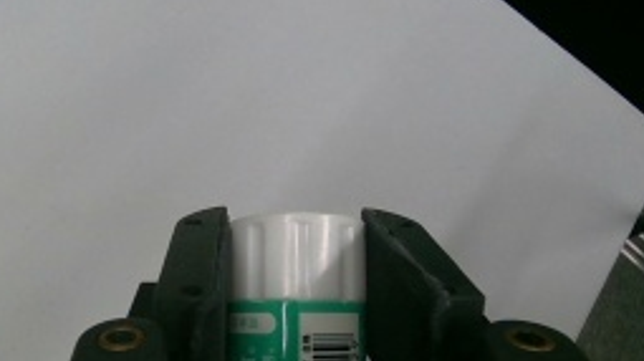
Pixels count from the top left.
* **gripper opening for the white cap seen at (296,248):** 1.4 centimetres
